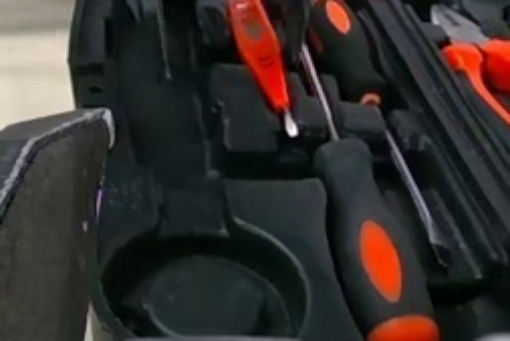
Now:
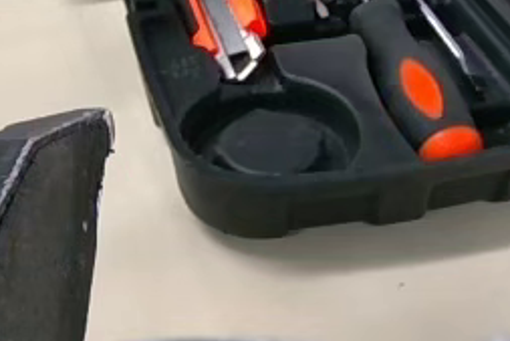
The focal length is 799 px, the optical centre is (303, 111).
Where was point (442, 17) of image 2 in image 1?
[413, 167]
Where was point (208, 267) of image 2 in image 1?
out of view
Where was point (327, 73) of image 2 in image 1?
[280, 224]
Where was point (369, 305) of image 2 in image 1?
out of view
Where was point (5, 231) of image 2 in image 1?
on the gripper
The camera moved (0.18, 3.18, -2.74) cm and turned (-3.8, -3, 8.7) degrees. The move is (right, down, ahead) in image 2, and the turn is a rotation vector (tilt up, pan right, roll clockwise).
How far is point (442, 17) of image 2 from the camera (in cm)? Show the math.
Same point in image 1: (413, 167)
Lens distortion: small
Without the rotation = (413, 167) rotated by (3.8, 3, -8.7) degrees = (459, 94)
Shift in y = 94 - 17 = 77 px
Pixels from centre = 94 - 111 = -17 px
Depth = (focal length * move down - pixels from centre * move ahead) / shift = (799 * 3.18 - (-17) * (-2.74)) / 77 = (2540.82 - 46.58) / 77 = 2494.24 / 77 = 32.4 cm
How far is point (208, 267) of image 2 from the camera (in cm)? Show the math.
Same point in image 1: out of view, so can't triangulate
Depth by eye: about 24.1 cm
